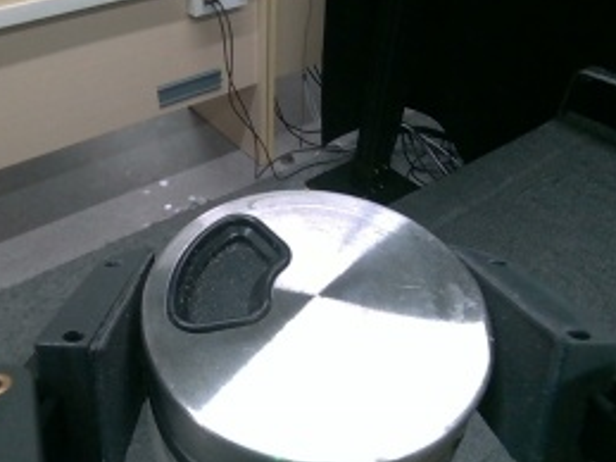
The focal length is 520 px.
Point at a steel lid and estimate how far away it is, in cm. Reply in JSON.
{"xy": [319, 346], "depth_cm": 8.6}
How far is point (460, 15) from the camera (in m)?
1.33
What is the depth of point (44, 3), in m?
1.22
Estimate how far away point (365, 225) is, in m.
0.11
